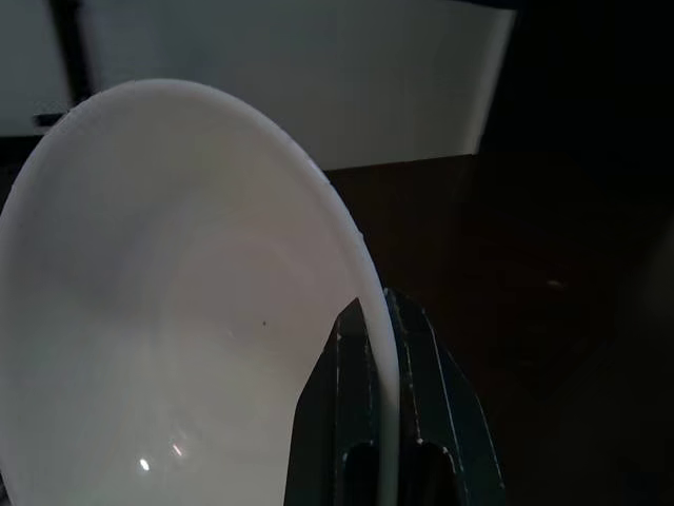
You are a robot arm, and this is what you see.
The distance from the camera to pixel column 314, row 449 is 7cm.
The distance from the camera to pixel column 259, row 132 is 8cm.
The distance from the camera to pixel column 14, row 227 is 12cm.
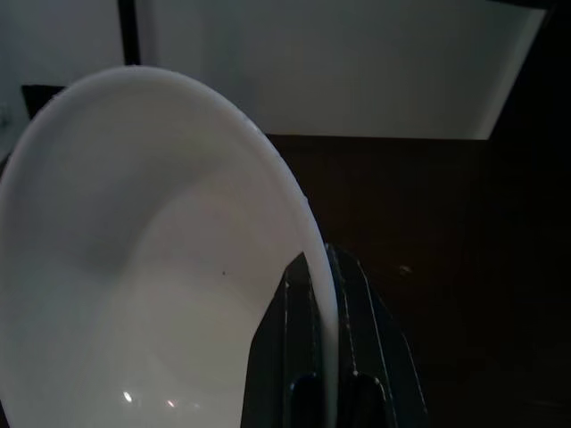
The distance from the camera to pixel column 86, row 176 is 13cm.
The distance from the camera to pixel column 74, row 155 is 12cm.
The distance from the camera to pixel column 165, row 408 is 13cm.
